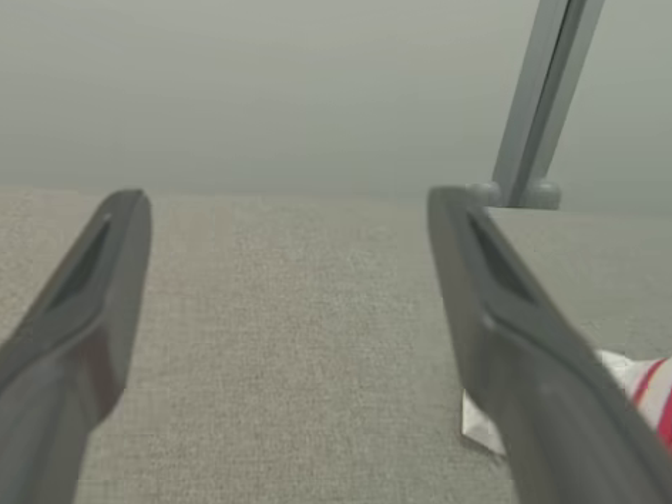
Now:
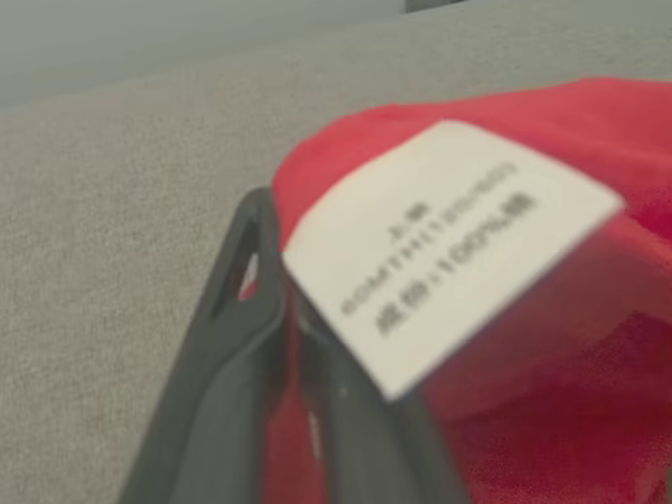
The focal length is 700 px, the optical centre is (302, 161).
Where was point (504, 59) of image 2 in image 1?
[567, 271]
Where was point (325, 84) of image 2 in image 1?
[399, 249]
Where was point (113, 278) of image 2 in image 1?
[181, 370]
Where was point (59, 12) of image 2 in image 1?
[152, 120]
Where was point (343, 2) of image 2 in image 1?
[407, 181]
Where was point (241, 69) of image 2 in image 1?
[323, 215]
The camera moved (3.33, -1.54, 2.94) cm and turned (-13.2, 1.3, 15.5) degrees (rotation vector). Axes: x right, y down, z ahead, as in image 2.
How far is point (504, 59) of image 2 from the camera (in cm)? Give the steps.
Same point in image 1: (567, 271)
Lens distortion: small
With the camera's turn undone = (567, 271) rotated by (13.2, -1.3, -15.5) degrees = (548, 38)
Shift in x = 548 - 504 = 44 px
Pixels from centre = 548 - 302 = 246 px
Depth = (focal length * move right - pixels from centre * move ahead) / shift = (700 * 3.33 - 246 * 2.94) / 44 = (2331 - 723.24) / 44 = 1607.76 / 44 = 36.5 cm
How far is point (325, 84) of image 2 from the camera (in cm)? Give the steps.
Same point in image 1: (399, 249)
Lens distortion: small
With the camera's turn undone = (399, 249) rotated by (13.2, -1.3, -15.5) degrees = (381, 62)
Shift in x = 381 - 325 = 56 px
Pixels from centre = 381 - 302 = 79 px
Depth = (focal length * move right - pixels from centre * move ahead) / shift = (700 * 3.33 - 79 * 2.94) / 56 = (2331 - 232.26) / 56 = 2098.74 / 56 = 37.5 cm
